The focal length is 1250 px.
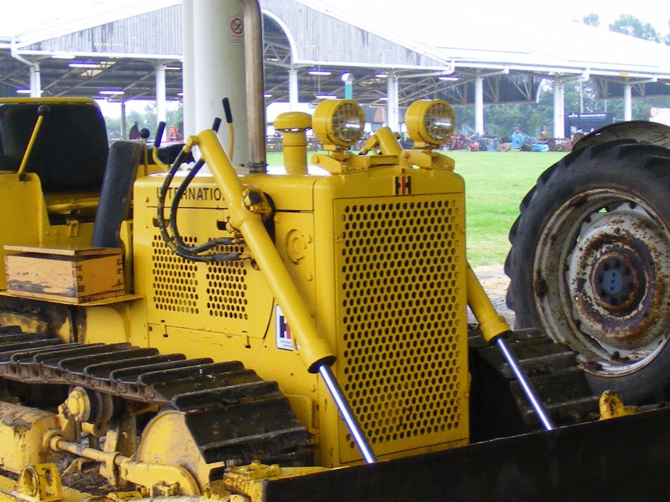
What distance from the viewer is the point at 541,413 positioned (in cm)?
473

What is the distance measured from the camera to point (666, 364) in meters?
6.57

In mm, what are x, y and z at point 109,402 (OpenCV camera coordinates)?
(-930, 624, 5158)

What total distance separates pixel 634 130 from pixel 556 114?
39.5 meters

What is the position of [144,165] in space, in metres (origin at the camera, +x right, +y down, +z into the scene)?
(-0.90, -0.40, 6.02)

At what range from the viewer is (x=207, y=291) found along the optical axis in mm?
5130

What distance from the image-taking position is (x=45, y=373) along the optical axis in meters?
5.24

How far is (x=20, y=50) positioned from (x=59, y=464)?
32283 mm

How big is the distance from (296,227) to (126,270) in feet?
3.92

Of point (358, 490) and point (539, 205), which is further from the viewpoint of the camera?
point (539, 205)

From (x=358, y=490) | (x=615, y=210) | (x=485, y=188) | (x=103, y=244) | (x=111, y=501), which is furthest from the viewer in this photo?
(x=485, y=188)

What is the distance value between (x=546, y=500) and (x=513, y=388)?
3.37ft

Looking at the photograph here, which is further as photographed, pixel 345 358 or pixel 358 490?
pixel 345 358

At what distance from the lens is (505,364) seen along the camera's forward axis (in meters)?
5.17

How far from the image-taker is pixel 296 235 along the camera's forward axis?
4.64m

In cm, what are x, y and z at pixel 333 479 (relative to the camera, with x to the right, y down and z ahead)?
(-1, 67, 364)

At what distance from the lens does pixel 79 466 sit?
18.2 feet

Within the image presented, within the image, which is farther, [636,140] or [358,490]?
[636,140]

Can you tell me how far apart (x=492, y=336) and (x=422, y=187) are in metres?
0.70

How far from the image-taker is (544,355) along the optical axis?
5209 mm

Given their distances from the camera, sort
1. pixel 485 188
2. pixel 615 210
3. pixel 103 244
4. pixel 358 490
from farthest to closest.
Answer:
pixel 485 188, pixel 615 210, pixel 103 244, pixel 358 490

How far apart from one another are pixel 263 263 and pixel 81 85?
43941 mm

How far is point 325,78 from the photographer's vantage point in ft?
143
